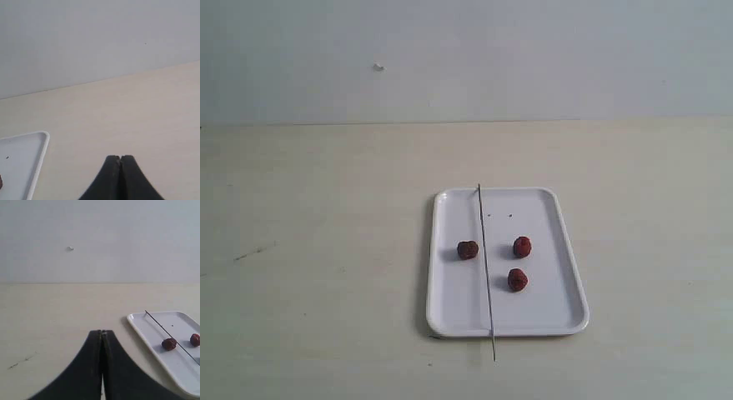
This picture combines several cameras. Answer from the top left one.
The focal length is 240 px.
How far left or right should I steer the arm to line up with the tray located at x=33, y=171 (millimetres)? For the tray located at x=33, y=171: 143 millimetres left.
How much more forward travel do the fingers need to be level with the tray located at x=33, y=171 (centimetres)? The tray located at x=33, y=171 is 24.3 centimetres ahead.
